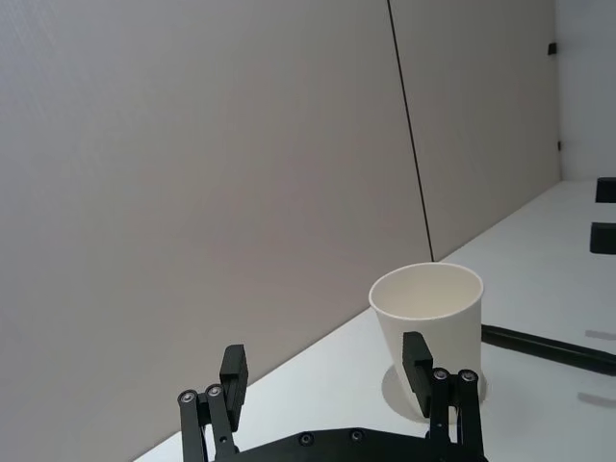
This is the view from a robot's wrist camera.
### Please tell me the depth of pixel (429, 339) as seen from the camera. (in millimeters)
About 266 millimeters.

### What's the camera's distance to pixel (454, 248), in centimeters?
About 59.2 centimeters.

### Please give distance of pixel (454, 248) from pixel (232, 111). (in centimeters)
About 40.5 centimeters.

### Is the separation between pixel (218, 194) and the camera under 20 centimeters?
No.

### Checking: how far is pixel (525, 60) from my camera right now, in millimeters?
About 634 millimeters.

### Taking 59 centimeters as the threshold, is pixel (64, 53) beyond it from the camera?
No.

